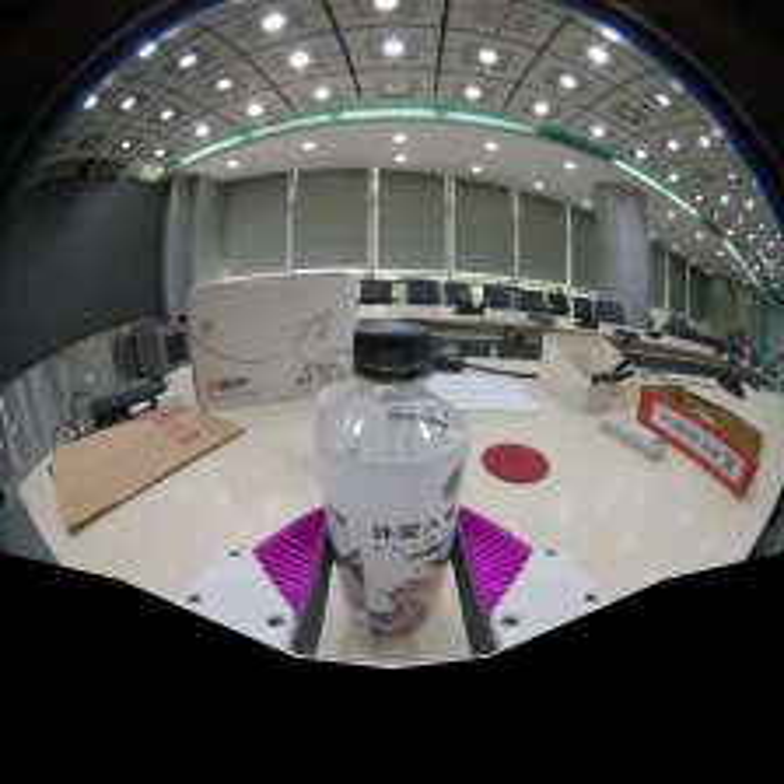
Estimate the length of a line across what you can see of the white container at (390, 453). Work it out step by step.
True size ~ 5.3 cm
Edges: (323, 479), (460, 479)
Apparent size = 460 - 323 = 137 px
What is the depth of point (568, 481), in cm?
31.2
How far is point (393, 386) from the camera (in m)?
0.109
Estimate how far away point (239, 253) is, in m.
4.395
